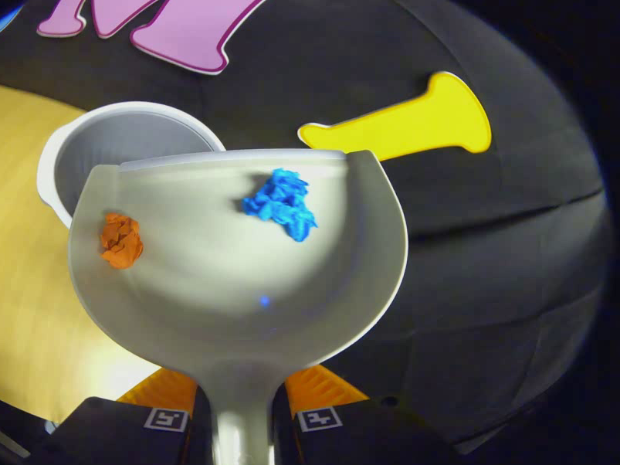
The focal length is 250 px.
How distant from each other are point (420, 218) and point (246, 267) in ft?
0.973

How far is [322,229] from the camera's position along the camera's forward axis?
0.583ft

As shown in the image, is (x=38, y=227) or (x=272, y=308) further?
(x=38, y=227)

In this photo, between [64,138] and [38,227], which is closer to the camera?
[64,138]

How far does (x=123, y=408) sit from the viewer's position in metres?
0.045

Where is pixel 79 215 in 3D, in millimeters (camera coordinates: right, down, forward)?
(-139, -14, 102)

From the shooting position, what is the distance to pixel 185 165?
15.8 cm

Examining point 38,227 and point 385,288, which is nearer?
point 385,288

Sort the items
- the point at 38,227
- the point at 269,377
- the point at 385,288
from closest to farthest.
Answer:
the point at 269,377, the point at 385,288, the point at 38,227

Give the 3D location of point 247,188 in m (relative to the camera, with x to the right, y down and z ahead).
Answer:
(-0.044, -0.036, 0.170)

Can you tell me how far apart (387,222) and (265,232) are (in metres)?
0.083

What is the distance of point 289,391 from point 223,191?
14.7cm

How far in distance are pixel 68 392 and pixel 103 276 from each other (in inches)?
14.20

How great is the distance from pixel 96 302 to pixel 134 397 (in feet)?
0.213

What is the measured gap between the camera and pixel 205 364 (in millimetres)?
98

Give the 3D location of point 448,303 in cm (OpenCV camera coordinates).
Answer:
(27.2, 14.2, 39.9)

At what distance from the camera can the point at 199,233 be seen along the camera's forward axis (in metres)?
0.154

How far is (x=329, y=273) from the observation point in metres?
0.166

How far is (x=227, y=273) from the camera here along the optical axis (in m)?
0.152

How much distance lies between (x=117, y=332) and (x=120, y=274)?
0.055 meters

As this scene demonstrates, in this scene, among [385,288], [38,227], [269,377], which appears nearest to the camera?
[269,377]

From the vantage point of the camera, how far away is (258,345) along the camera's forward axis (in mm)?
125

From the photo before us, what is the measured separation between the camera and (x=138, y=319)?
0.109 m
